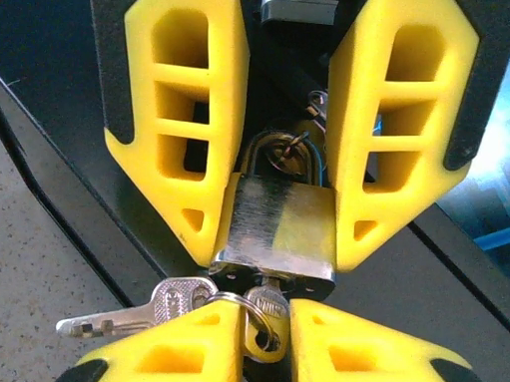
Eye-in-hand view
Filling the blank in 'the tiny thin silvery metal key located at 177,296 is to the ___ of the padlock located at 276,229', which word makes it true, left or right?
left
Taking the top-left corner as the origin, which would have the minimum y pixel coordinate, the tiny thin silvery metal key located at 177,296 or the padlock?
the padlock
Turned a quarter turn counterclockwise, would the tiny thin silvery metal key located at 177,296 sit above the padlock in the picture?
no
